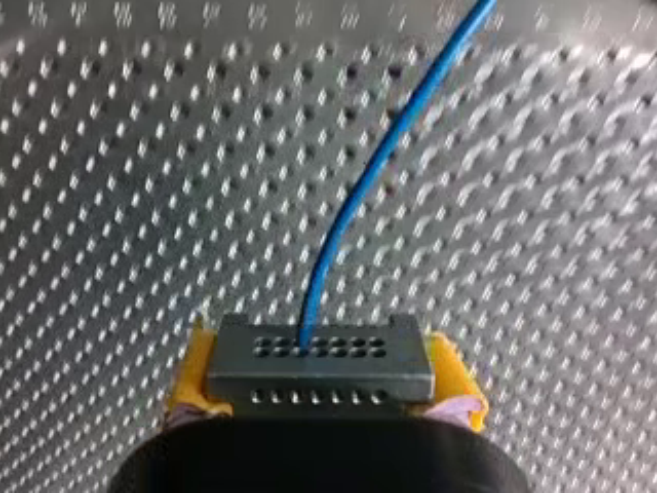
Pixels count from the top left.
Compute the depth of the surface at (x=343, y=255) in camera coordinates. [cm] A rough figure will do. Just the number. 34
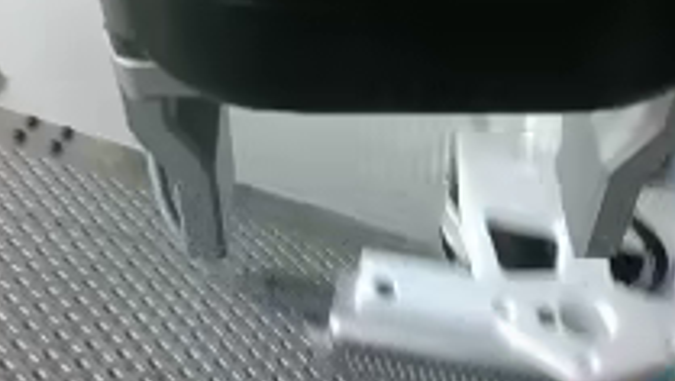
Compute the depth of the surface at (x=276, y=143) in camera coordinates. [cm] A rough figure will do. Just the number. 128
